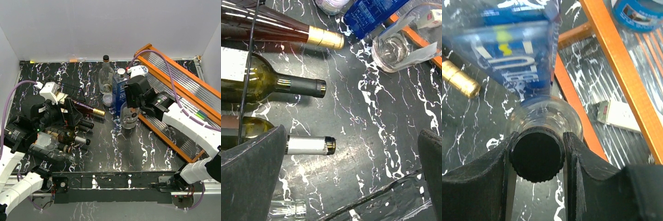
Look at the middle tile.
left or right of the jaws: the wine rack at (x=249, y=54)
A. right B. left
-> B
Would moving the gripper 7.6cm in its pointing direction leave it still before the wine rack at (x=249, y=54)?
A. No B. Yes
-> B
